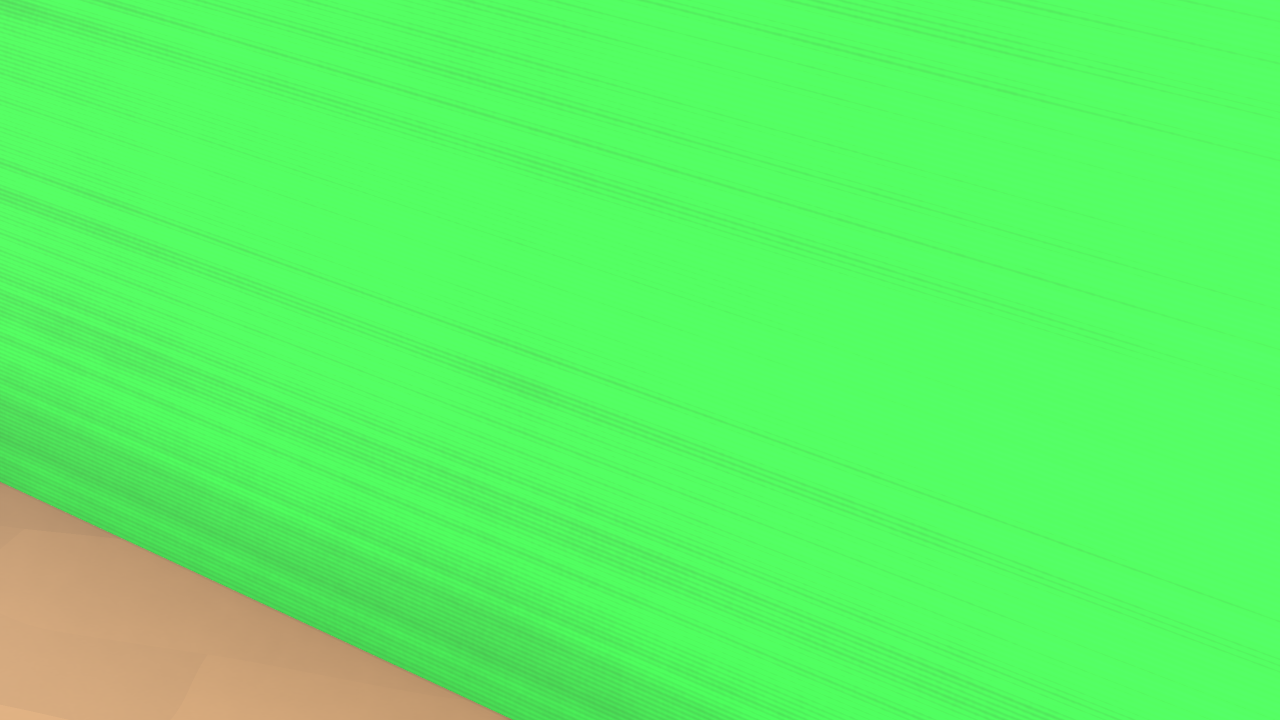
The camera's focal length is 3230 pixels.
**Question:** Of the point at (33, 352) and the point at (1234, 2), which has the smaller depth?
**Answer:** The point at (1234, 2) is closer to the camera.

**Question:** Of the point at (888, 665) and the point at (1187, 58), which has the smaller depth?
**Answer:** The point at (1187, 58) is closer to the camera.

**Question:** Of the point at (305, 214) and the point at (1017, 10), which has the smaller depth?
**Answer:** The point at (1017, 10) is closer to the camera.

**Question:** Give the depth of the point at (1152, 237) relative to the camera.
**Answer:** Somewhere near 32.2 centimetres.

